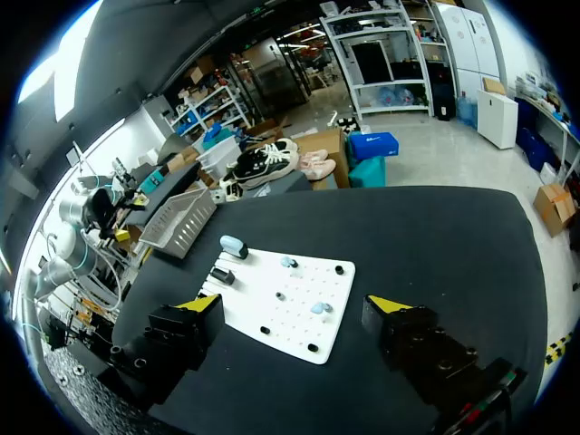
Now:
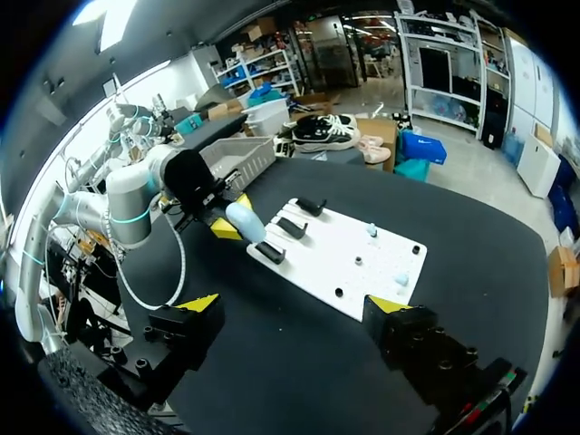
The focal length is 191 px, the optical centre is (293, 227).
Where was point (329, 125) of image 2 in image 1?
[265, 156]
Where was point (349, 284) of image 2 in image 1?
[274, 320]
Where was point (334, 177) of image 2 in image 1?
[263, 212]
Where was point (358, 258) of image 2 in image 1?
[278, 294]
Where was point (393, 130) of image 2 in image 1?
[338, 138]
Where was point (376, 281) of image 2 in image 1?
[300, 313]
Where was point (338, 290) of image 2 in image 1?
[263, 328]
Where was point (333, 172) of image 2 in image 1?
[263, 207]
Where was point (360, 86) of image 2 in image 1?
[308, 101]
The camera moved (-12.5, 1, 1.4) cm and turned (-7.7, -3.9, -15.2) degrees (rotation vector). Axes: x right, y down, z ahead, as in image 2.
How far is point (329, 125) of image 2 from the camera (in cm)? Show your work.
Same point in image 1: (265, 156)
Lens distortion: too large to triangulate
Depth by eye ≈ 73.2 cm
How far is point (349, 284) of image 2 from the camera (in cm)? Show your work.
Same point in image 1: (274, 320)
Lens distortion: too large to triangulate
Depth by eye ≈ 27.0 cm
